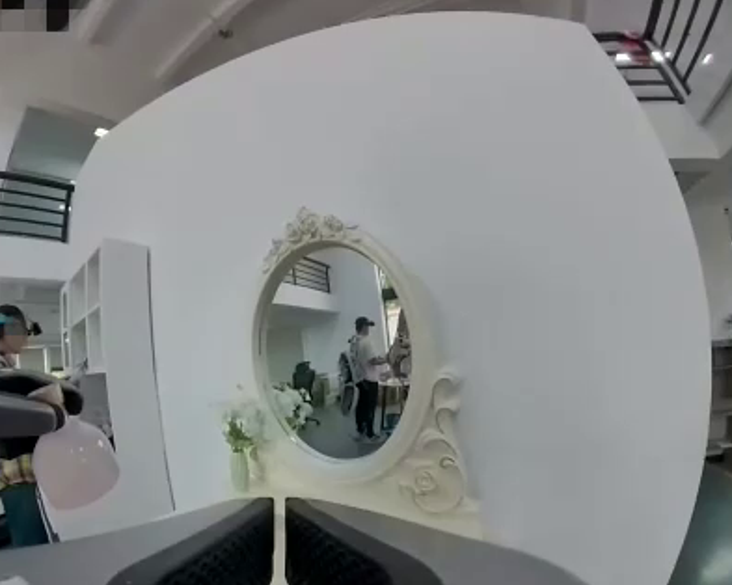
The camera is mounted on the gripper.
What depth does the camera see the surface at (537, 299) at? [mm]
The surface at (537, 299) sits about 580mm away.
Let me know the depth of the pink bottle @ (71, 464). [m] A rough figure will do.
Its depth is about 0.12m.
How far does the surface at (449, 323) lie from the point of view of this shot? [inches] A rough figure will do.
About 25in.
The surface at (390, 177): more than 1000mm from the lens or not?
No.
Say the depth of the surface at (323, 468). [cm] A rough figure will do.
That's 64cm.
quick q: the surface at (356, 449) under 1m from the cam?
Yes.
